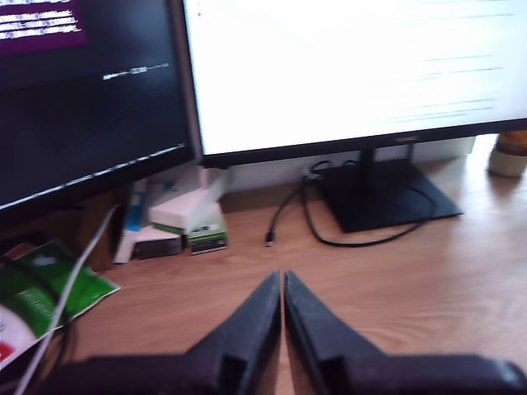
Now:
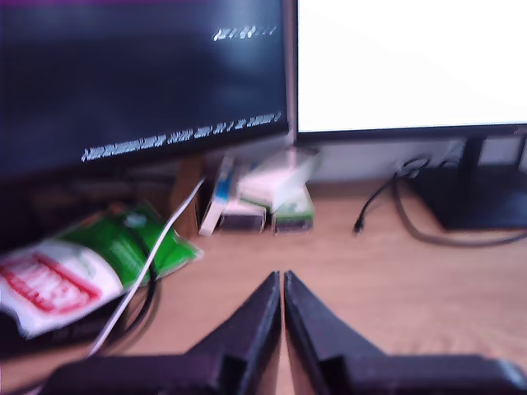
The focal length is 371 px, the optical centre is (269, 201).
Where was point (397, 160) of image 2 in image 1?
[304, 164]
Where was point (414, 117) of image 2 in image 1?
[308, 136]
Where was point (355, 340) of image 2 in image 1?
on the gripper
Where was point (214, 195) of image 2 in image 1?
[126, 224]
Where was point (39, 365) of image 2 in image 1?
out of view
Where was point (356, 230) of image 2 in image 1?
[267, 241]
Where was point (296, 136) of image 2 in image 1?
[202, 159]
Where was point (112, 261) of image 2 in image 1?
[21, 311]
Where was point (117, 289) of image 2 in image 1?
[30, 338]
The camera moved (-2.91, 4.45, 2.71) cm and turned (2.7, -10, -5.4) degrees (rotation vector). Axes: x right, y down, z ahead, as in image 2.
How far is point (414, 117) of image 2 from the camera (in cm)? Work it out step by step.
In image 1: (308, 136)
Lens distortion: small
Without the rotation = (308, 136) rotated by (-2.7, 10, 5.4) degrees = (380, 159)
Parallax in y = 159 - 117 = 42 px
Pixels from centre = 159 - 201 = -42 px
Depth = (focal length * move down - pixels from centre * move ahead) / parallax = (371 * 4.45 - (-42) * 2.71) / 42 = (1650.95 - (-113.82)) / 42 = 1764.77 / 42 = 42.0 cm
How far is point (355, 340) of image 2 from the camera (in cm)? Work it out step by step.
In image 1: it moves with the camera, so can't triangulate
Depth by eye ≈ 8.4 cm
